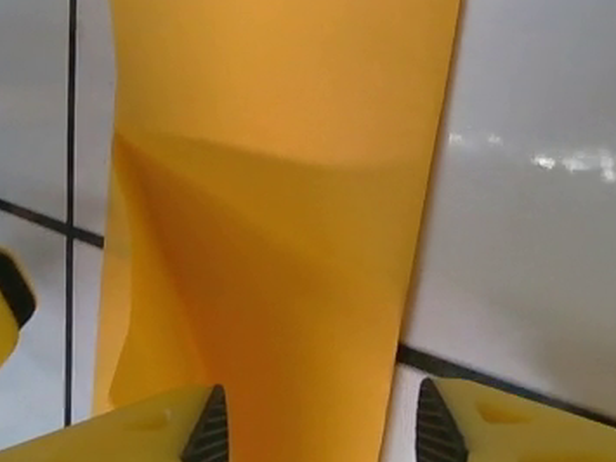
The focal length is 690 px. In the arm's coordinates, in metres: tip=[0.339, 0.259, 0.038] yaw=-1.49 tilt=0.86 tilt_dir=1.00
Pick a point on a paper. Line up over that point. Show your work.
Paper: pixel (292, 2)
Going straight down, the gripper lands at: (434, 374)
Offset right in the image ≈ -0.028 m
Offset up in the image ≈ 0.065 m
Image right, in the arm's axes = (cos(yaw), sin(yaw)) = (cos(-1.49), sin(-1.49)) = (0.081, -0.997)
Image up, in the arm's axes = (-sin(yaw), cos(yaw)) = (0.997, 0.081)
Move = offset right × image right + offset up × image up = -0.028 × (0.081, -0.997) + 0.065 × (0.997, 0.081) = (0.063, 0.033) m
Goal = tip + move = (0.339, 0.259) + (0.063, 0.033) = (0.402, 0.292) m
Distance to move = √(0.063² + 0.033²) = 0.071 m
Lined up to begin with (within 0.02 m)? 0.071 ≥ 0.02, so no
